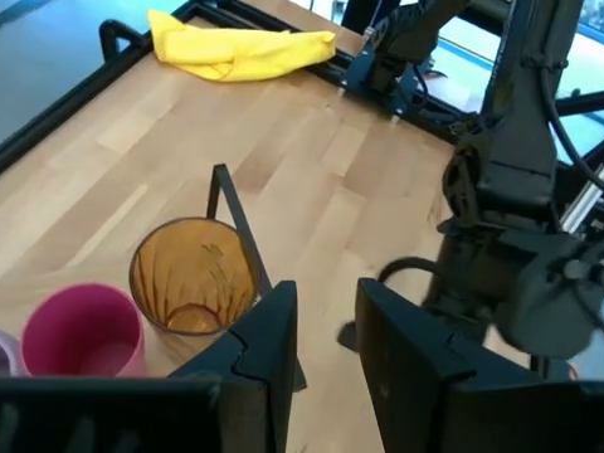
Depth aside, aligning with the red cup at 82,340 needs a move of 6.9 inches left and 5.7 inches down.
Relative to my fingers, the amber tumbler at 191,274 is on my left.
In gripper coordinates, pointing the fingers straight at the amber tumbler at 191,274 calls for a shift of 3.6 inches left and 4.3 inches down.
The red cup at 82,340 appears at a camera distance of 13.2 inches.
